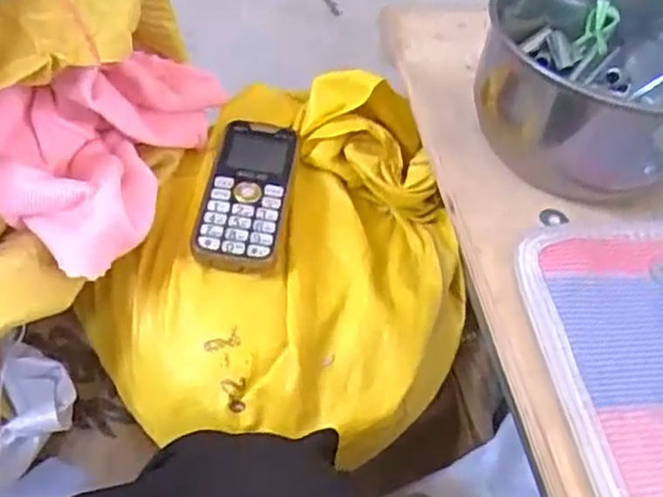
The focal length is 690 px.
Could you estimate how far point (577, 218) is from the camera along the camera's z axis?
1.452 ft

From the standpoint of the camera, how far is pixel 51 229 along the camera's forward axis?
424 mm

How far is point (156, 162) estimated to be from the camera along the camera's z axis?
508 millimetres

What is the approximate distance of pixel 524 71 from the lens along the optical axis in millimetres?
460

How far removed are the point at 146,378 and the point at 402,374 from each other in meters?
0.171

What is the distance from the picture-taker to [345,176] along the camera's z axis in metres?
0.536

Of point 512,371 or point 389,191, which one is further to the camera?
point 389,191

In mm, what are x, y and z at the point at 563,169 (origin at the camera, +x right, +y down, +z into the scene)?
(153, -52, 456)

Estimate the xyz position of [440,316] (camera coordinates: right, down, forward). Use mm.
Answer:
(77, 48, 486)

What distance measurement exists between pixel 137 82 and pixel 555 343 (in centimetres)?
32.5

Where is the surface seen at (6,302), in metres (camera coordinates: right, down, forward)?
(-0.189, 0.032, 0.400)

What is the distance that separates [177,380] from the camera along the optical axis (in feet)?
1.460

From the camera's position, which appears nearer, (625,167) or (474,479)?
(625,167)

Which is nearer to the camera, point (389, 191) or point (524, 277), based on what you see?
point (524, 277)

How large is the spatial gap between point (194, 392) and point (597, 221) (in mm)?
281

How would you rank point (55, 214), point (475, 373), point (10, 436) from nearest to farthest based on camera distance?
point (55, 214) < point (10, 436) < point (475, 373)

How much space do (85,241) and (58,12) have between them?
0.470 feet

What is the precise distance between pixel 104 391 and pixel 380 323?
21.6 centimetres

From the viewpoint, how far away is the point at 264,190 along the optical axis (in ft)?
1.588

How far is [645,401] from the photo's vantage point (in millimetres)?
354

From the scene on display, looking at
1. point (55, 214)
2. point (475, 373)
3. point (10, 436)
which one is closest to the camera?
point (55, 214)

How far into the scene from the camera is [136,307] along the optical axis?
46.3cm

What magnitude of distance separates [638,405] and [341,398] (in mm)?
176
